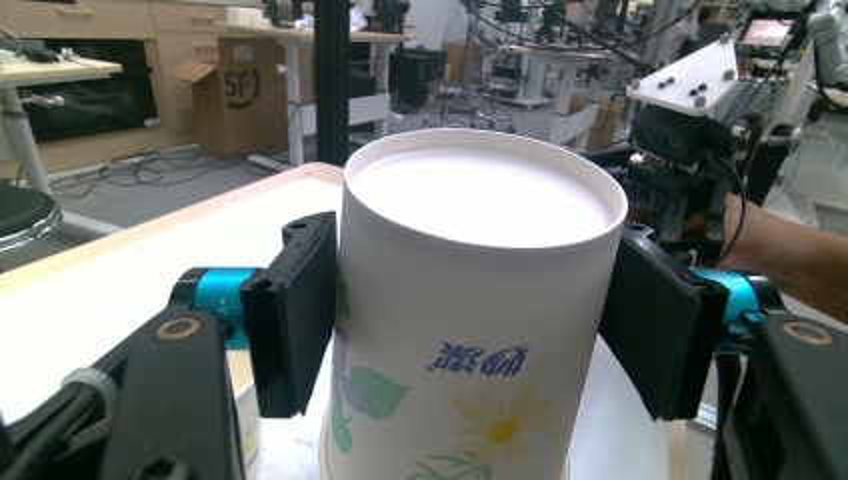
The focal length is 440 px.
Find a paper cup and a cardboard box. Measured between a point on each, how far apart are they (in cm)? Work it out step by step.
Paper cup: at (485, 215), depth ≈ 8.0 cm
Cardboard box: at (237, 85), depth ≈ 224.6 cm
Difference in the image plane ≈ 125.8 cm
Depth difference = 224.6 − 8.0 = 216.6 cm
Total distance = √(difference in the image plane² + depth difference²) = √(125.8² + 216.6²) = 250.5 cm
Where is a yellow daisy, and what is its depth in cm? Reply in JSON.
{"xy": [503, 423], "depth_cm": 8.2}
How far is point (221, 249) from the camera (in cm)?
45.0
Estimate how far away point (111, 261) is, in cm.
41.5
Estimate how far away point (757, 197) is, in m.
2.409
